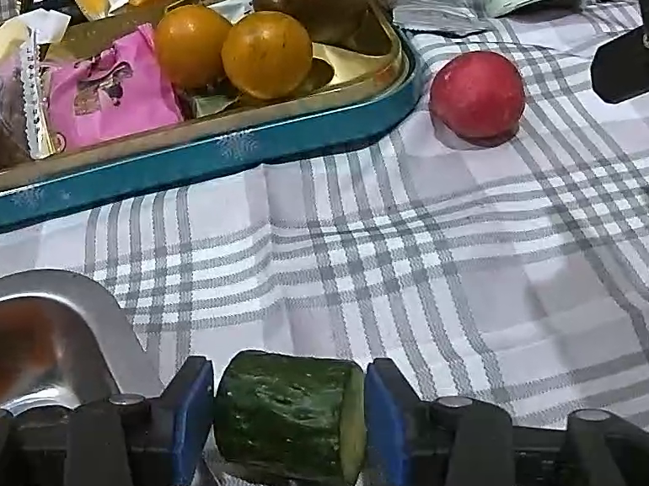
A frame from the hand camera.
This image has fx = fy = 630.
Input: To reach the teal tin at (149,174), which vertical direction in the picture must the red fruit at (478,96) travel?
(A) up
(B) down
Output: (B)
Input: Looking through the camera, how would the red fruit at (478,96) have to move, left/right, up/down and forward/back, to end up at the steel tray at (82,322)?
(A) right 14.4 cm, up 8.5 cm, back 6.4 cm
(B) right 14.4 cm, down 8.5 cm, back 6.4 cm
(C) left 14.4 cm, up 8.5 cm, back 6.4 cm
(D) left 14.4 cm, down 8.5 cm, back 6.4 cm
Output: (D)
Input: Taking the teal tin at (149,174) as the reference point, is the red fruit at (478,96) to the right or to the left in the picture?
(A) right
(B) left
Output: (A)
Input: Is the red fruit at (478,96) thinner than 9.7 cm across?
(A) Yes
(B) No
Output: (A)
